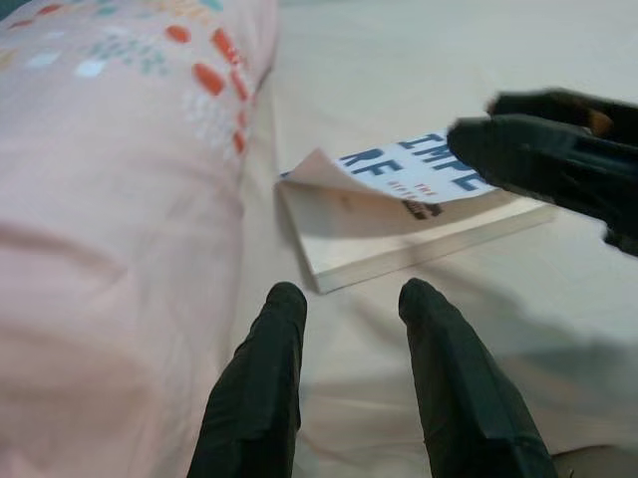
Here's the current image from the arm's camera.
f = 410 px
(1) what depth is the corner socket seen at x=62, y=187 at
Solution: I can't spot any corner socket.
(2) Are the camera and the book seen at x=400, y=215 more than 76 cm apart?
Solution: no
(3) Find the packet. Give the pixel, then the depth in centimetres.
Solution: The camera can't see the packet from here.
